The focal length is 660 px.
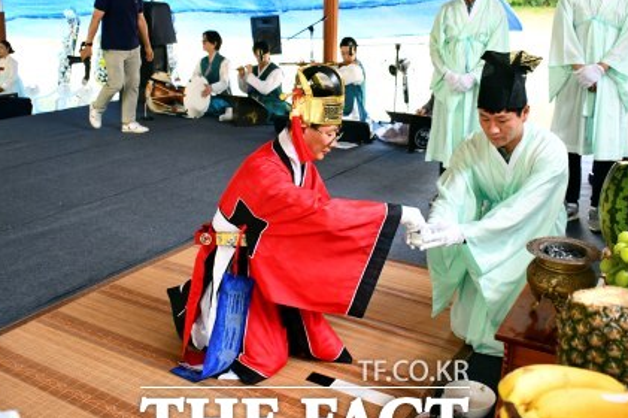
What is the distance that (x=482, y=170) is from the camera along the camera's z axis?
2496 millimetres

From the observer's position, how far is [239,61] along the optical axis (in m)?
10.3

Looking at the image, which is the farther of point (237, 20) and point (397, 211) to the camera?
point (237, 20)

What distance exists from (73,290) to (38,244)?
2.63 ft

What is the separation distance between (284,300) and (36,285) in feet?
5.33

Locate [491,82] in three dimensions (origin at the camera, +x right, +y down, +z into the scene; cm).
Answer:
(60, -42, 222)

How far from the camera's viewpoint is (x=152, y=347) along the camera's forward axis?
2730mm

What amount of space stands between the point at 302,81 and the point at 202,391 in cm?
117

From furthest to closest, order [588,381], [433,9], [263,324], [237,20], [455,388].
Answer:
[237,20] → [433,9] → [263,324] → [455,388] → [588,381]

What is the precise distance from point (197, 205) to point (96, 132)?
318 cm

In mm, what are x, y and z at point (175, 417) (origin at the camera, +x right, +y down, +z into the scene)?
(-470, 702, 2278)

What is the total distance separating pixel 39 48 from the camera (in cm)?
1306

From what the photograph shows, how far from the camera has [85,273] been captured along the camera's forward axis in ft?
11.5

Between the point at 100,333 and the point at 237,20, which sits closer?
the point at 100,333

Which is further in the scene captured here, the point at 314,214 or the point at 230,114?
the point at 230,114

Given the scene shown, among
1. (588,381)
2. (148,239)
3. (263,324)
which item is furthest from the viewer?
(148,239)

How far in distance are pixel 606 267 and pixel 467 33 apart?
3.37 m

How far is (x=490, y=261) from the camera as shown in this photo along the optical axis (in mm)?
2340

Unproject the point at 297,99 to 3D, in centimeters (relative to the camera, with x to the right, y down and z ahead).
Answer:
(-6, -39, 236)

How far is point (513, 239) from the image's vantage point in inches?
93.3

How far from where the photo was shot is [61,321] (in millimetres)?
2943

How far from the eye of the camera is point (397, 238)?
163 inches

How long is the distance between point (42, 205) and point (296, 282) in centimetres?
303
